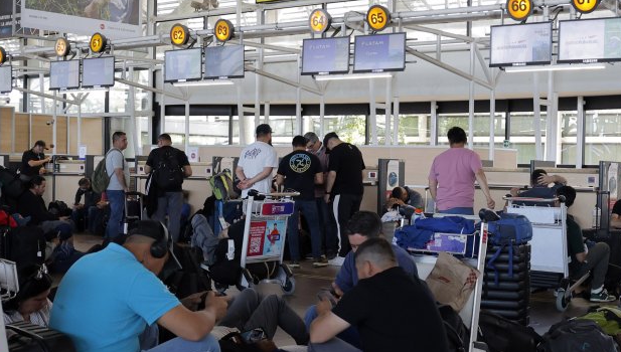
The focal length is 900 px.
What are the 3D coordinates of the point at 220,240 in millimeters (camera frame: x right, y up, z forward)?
(-861, -626, 8758)

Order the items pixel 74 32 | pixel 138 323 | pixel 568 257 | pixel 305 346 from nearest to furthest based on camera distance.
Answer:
pixel 138 323, pixel 305 346, pixel 568 257, pixel 74 32

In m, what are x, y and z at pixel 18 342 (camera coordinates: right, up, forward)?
(-0.98, -0.56, 3.10)

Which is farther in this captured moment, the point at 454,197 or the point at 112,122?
the point at 112,122

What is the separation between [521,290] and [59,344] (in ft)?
13.2

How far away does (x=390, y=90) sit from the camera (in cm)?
1701

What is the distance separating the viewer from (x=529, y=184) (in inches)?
412

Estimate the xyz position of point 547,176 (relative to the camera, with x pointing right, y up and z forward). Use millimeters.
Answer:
(2320, -3, 8762)

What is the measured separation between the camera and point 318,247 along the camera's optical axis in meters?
10.8

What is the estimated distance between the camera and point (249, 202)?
8401 millimetres

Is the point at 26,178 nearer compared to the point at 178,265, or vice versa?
the point at 178,265

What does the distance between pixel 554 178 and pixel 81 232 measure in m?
8.66

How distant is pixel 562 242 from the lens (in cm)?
776

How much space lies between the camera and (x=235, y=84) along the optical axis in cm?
2158

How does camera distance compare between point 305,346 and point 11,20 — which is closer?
point 305,346

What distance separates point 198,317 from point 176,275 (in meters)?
1.91

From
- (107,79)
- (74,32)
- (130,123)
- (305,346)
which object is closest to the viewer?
(305,346)

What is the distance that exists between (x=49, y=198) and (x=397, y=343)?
1395 centimetres

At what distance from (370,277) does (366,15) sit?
32.6ft

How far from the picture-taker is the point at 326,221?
36.1 feet

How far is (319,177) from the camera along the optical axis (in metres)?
10.8

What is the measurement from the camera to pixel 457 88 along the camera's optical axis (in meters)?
18.2

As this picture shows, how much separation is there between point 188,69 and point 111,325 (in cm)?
1290
